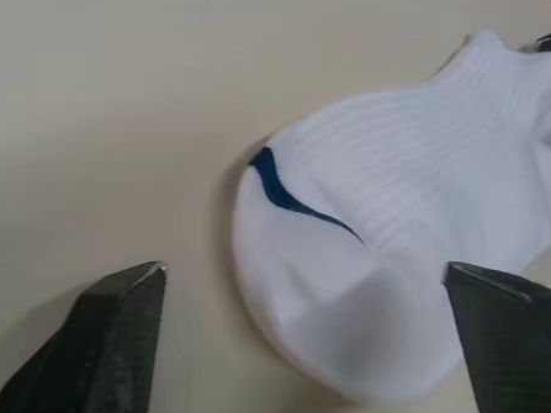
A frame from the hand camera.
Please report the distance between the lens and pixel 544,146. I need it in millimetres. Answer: 217
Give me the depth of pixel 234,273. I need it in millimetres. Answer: 108
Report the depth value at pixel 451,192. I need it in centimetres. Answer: 16.0
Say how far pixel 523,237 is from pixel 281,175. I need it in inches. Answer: 3.9
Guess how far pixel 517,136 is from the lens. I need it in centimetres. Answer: 20.5
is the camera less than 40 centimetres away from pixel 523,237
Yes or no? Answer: Yes
